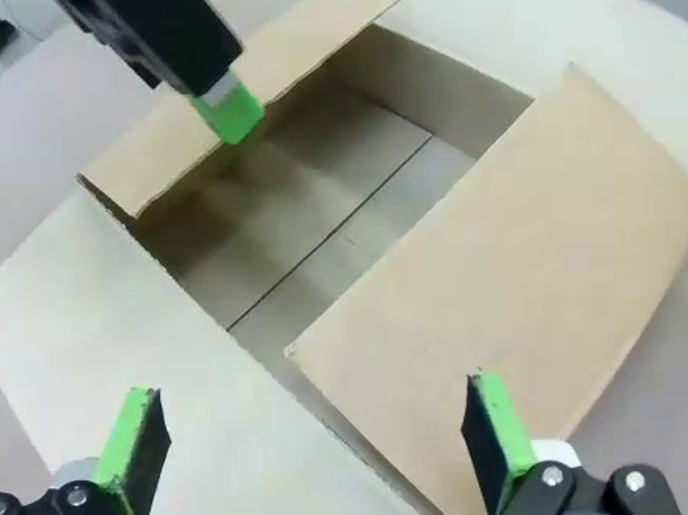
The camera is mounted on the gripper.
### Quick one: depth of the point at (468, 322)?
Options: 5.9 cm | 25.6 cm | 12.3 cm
25.6 cm

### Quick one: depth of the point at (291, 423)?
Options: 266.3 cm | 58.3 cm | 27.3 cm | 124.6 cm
27.3 cm

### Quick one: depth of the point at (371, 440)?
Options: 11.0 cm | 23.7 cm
23.7 cm

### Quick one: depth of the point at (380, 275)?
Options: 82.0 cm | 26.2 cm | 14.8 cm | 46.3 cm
26.2 cm

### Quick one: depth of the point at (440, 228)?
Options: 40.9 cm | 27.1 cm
27.1 cm

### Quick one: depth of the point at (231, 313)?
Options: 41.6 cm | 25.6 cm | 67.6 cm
41.6 cm

